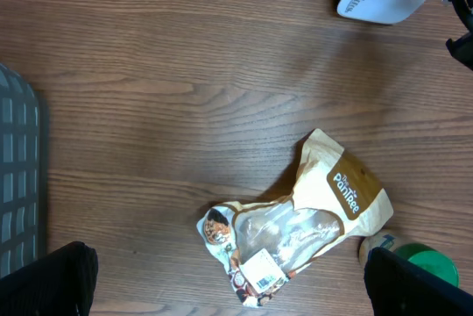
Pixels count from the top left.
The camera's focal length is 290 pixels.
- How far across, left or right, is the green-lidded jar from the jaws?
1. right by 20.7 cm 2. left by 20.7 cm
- 1.
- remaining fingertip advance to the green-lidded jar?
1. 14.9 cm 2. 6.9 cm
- 1.
